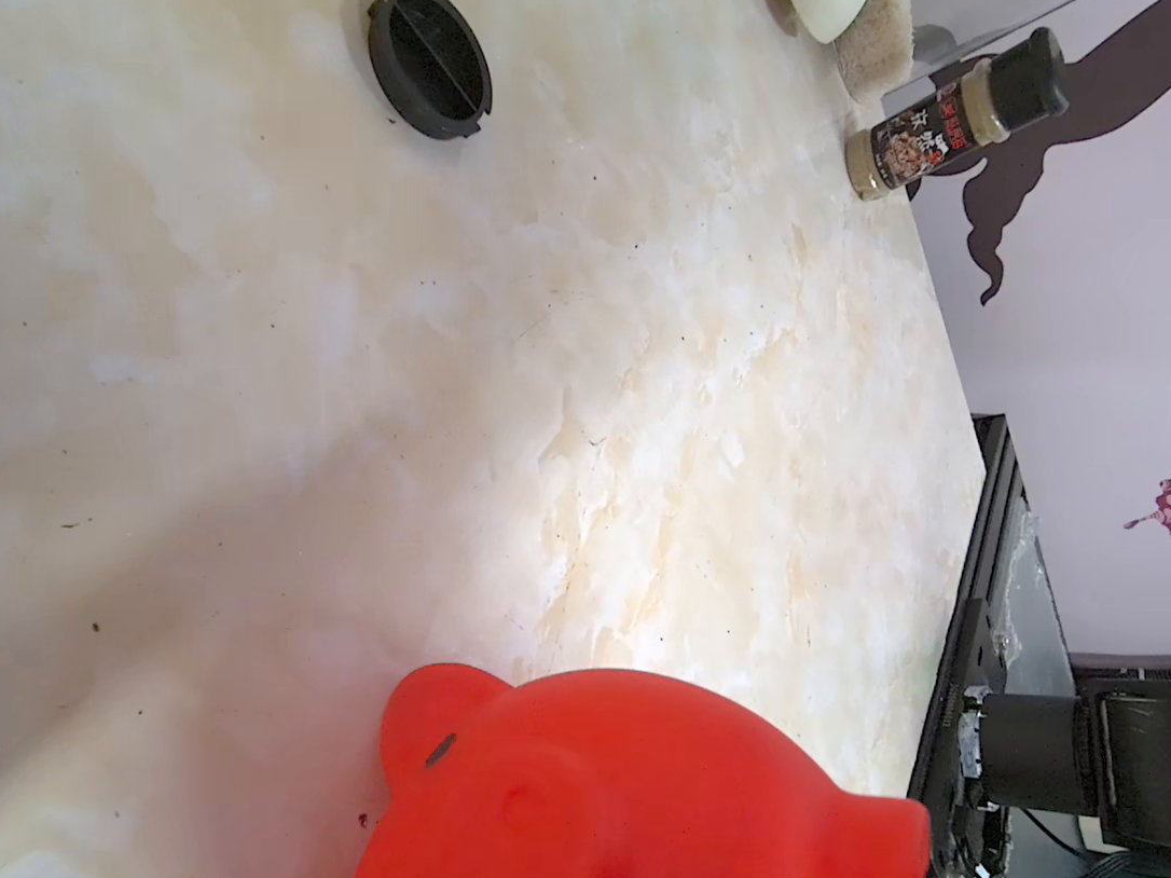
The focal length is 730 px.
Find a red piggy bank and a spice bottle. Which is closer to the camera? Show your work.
Red piggy bank: at (601, 820), depth ≈ 10.3 cm
Spice bottle: at (932, 137), depth ≈ 39.9 cm
Compare the depths: 10.3 < 39.9
Answer: red piggy bank
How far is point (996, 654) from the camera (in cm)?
51.7
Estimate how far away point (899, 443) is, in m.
0.450
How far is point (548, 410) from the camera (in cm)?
22.1
